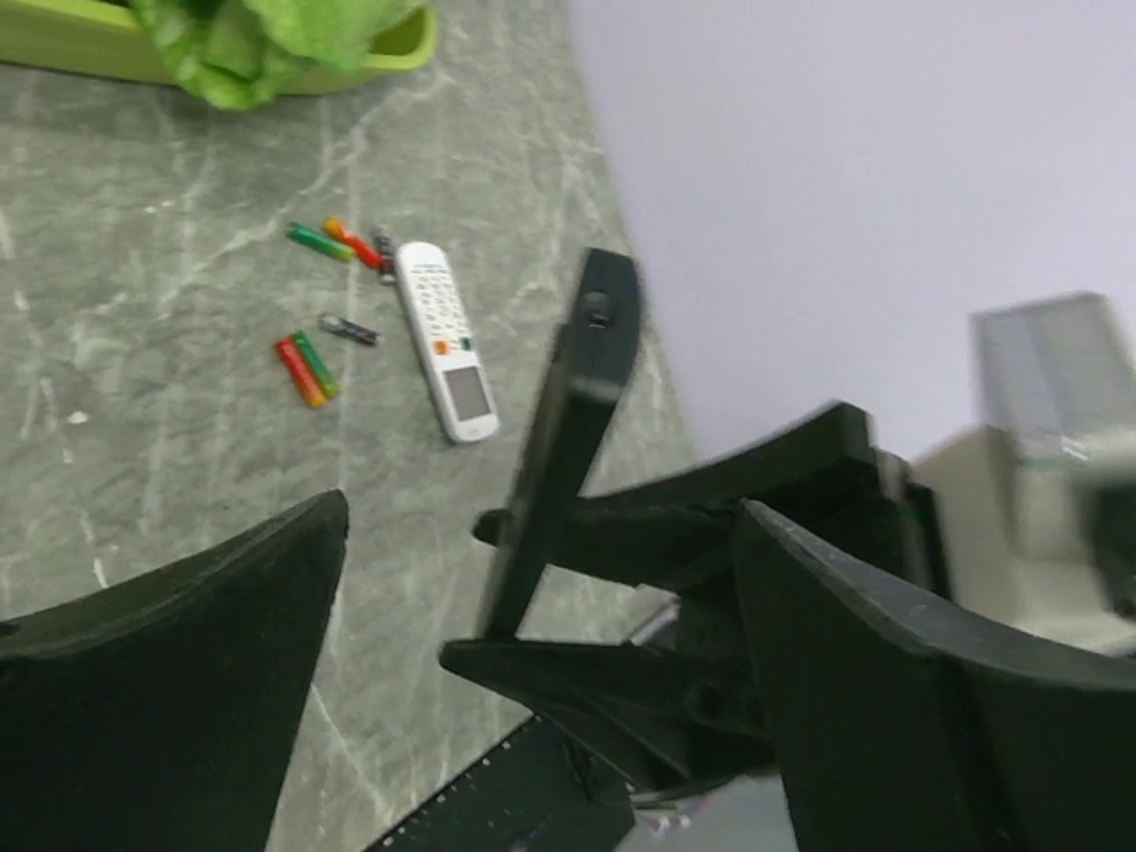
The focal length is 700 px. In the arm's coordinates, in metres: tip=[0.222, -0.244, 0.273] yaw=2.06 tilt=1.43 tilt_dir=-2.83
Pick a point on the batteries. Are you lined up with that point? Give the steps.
Batteries: pixel (300, 370)
Going straight down, the gripper lands at: (538, 513)
Gap right in the image ≈ 0.067 m, ignoring height (the point only appears left of the landing spot because of the viewpoint)
Gap up in the image ≈ 0.160 m
Image right, in the arm's axes = (cos(yaw), sin(yaw)) = (cos(2.06), sin(2.06)) = (-0.470, 0.883)
Image up, in the arm's axes = (-sin(yaw), cos(yaw)) = (-0.883, -0.470)
Move = gap right × image right + gap up × image up = 0.067 × (-0.470, 0.883) + 0.160 × (-0.883, -0.470) = (-0.173, -0.016) m
Goal = tip + move = (0.222, -0.244) + (-0.173, -0.016) = (0.049, -0.260) m
Distance to move = √((-0.173)² + (-0.016)²) = 0.174 m
Lined up (within 0.02 m)? 0.174 ≥ 0.02, so no
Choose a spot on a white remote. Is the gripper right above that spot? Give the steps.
White remote: pixel (444, 343)
Going straight down, the gripper lands at: (538, 513)
Gap right in the image ≈ 0.155 m, ignoring height (the point only appears left of the landing spot because of the viewpoint)
Gap up in the image ≈ 0.217 m
Image right, in the arm's axes = (cos(yaw), sin(yaw)) = (cos(2.06), sin(2.06)) = (-0.470, 0.883)
Image up, in the arm's axes = (-sin(yaw), cos(yaw)) = (-0.883, -0.470)
Move = gap right × image right + gap up × image up = 0.155 × (-0.470, 0.883) + 0.217 × (-0.883, -0.470) = (-0.264, 0.035) m
Goal = tip + move = (0.222, -0.244) + (-0.264, 0.035) = (-0.042, -0.209) m
Distance to move = √((-0.264)² + 0.035²) = 0.266 m
Lined up (within 0.02 m)? 0.266 ≥ 0.02, so no
